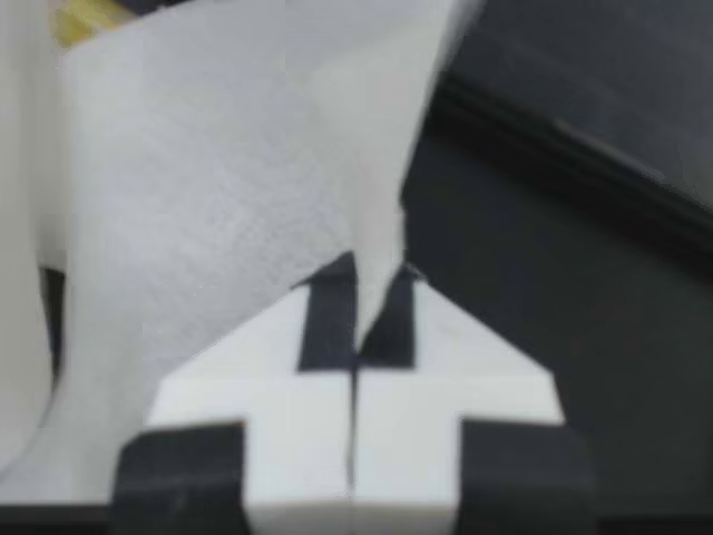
the surface at column 684, row 406 distance from viewpoint = 37.1 centimetres
the surface at column 628, row 388 depth (from camera) = 36.8 centimetres
depth reading for the surface at column 584, row 334 = 38.3 centimetres
further back: the surface at column 665, row 300 or the surface at column 643, row 466 = the surface at column 665, row 300
the surface at column 691, row 405 z-depth = 37.2 centimetres
estimated 3D distance, the surface at column 628, row 388 to the surface at column 584, row 334 = 3.6 centimetres
estimated depth of the surface at column 598, row 350 = 37.9 centimetres
